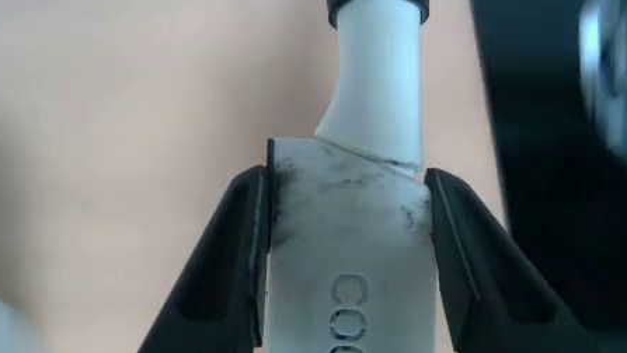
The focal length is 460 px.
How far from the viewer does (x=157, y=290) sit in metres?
0.314

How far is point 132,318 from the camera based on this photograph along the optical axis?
1.027 ft

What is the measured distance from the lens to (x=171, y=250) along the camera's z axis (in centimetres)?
31.3

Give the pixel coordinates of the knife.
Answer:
[356, 266]

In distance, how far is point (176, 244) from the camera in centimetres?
31.3
